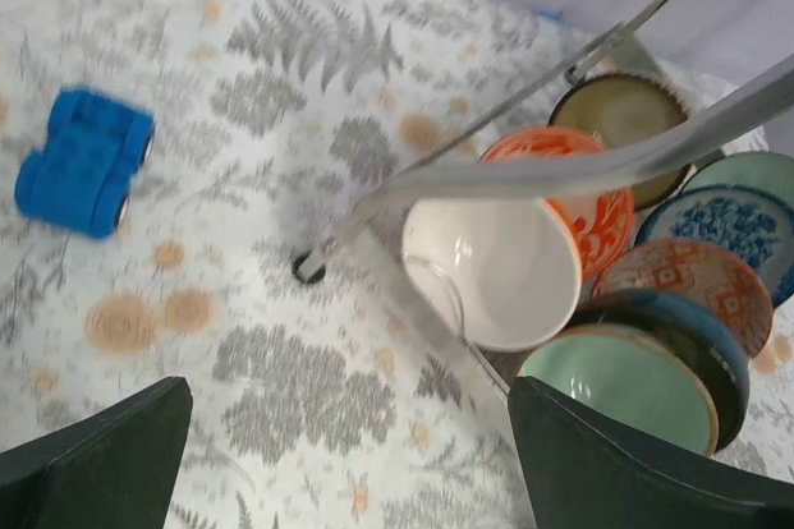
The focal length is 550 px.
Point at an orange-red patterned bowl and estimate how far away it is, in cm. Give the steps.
Pixel: (687, 267)
Edge pixels: (621, 257), (772, 316)
Span in the image = √((772 - 621)² + (316 - 257)²) = 162 px
Actual span ≈ 10.3 cm
Distance from the camera = focal length · actual span / span in the image = 550 · 10.3 / 162 = 35.0 cm
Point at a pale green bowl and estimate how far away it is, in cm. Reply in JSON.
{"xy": [623, 376], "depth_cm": 33.7}
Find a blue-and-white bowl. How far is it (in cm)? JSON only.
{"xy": [731, 216], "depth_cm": 41.5}
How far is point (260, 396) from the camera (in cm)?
35.8
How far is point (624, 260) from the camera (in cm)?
37.6
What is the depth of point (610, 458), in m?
0.092
